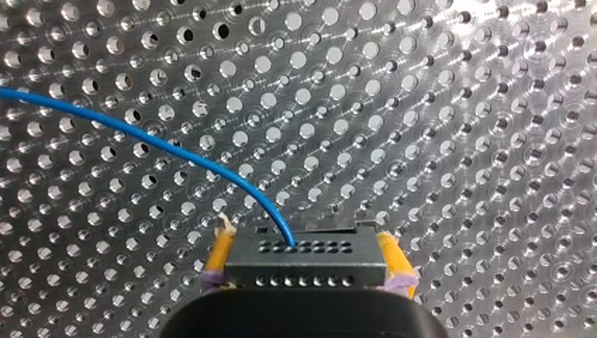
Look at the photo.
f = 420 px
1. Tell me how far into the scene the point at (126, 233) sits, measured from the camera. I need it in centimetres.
about 27 cm
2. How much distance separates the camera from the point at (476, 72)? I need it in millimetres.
about 233 mm
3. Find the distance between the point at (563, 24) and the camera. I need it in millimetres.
about 225 mm
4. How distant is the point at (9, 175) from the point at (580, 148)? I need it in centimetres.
about 34 cm
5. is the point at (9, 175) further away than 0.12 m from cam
yes
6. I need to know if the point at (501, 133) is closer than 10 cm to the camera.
no
